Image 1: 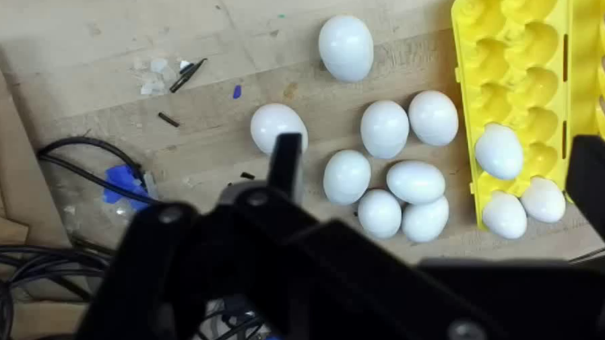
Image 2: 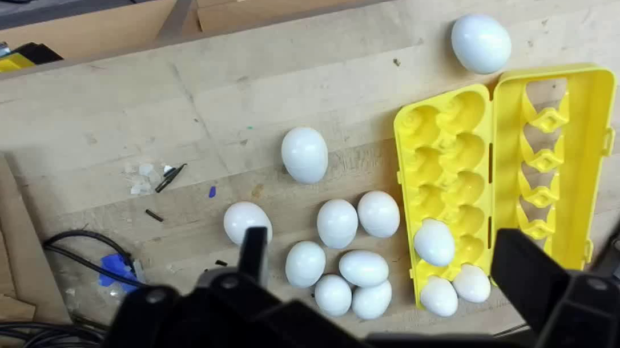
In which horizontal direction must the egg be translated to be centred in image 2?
left
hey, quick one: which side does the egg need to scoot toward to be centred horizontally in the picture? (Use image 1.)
left
